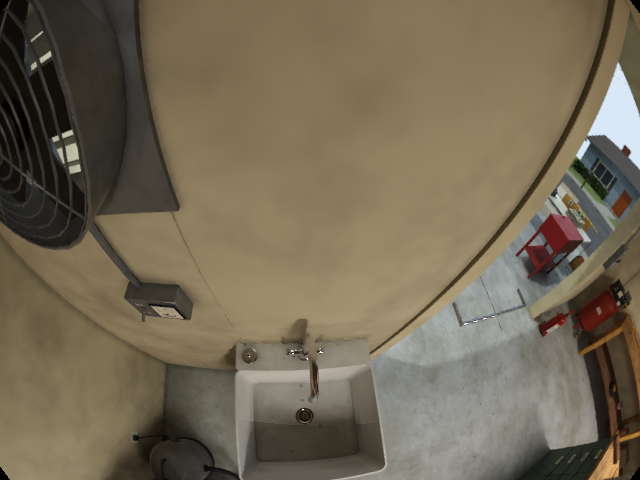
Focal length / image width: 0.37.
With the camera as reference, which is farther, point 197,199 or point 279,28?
point 197,199

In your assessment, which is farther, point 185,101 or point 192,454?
point 192,454

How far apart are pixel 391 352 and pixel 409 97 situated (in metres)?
1.912

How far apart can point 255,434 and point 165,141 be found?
1236 millimetres

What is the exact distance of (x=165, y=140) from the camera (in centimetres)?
23.0

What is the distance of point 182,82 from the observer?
0.597ft

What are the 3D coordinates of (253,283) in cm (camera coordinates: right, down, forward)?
(-14.8, 9.7, 50.4)

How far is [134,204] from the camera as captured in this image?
11.15 inches

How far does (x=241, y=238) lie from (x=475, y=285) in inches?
106.25

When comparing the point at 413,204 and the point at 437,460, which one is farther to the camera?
the point at 437,460

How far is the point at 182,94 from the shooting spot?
19.3 centimetres

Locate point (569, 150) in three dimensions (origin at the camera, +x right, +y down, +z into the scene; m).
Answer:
(0.480, -0.172, 0.246)

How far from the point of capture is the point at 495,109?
0.226m

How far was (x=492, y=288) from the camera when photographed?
2.233 meters

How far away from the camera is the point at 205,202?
0.316 m

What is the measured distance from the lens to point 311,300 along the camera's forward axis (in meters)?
0.596

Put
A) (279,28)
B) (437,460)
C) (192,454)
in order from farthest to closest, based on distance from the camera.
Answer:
(437,460) → (192,454) → (279,28)

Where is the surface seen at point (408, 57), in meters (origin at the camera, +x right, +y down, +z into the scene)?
(0.094, -0.194, 0.186)

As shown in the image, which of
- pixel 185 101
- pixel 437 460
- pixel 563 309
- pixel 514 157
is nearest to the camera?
pixel 185 101

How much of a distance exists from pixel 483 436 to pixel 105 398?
107.50 inches

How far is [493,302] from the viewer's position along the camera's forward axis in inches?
83.05

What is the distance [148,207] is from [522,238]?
4510 millimetres

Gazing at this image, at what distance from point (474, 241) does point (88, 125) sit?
0.668m
